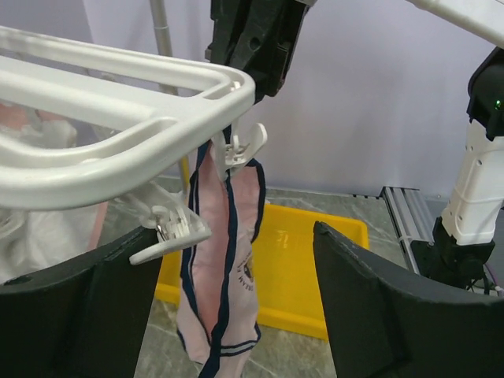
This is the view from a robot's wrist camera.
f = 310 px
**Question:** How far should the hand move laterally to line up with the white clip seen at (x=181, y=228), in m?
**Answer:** left 0.023 metres

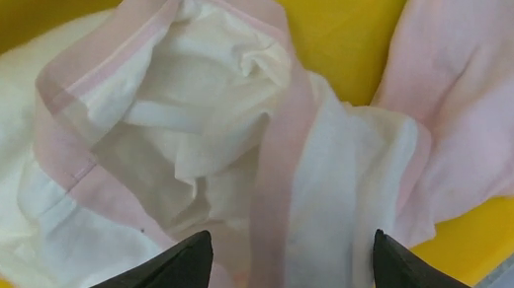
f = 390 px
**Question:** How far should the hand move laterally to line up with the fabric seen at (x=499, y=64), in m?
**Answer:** right 0.094 metres

